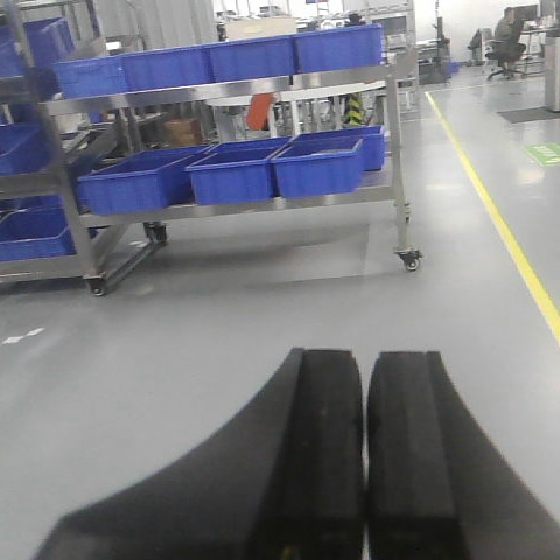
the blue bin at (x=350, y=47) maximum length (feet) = 1
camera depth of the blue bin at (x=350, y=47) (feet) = 8
